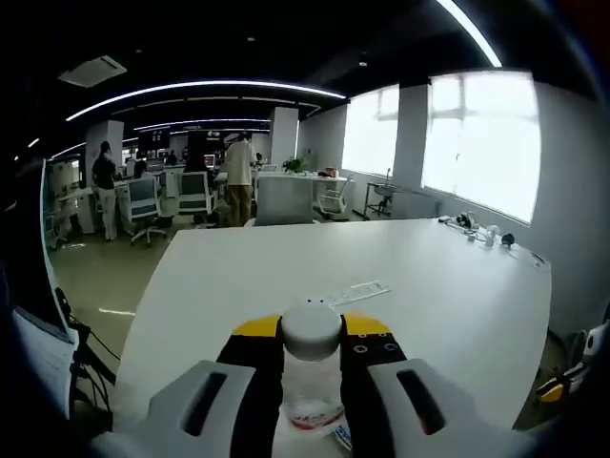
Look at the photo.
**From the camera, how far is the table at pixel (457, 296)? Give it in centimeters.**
51.7 centimeters

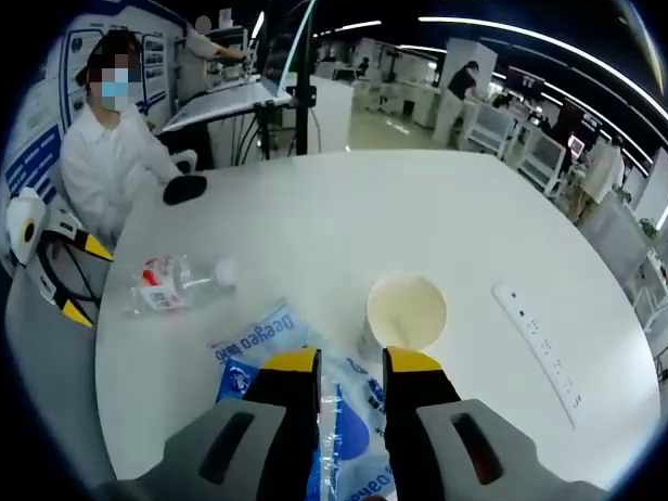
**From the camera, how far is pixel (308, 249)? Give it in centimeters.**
30.9 centimeters

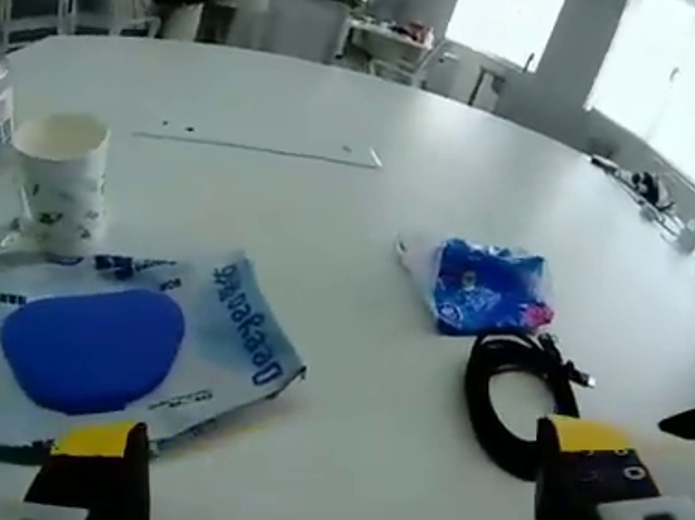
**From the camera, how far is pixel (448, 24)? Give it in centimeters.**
380.0 centimeters

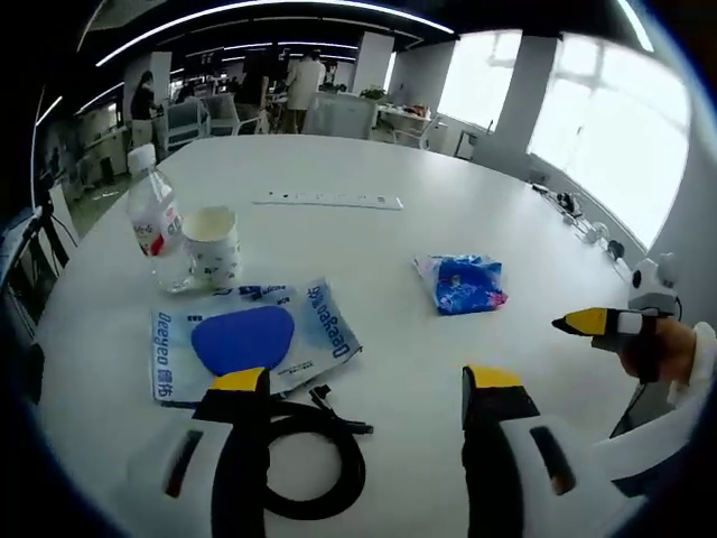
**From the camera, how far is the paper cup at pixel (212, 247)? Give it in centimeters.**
19.8 centimeters

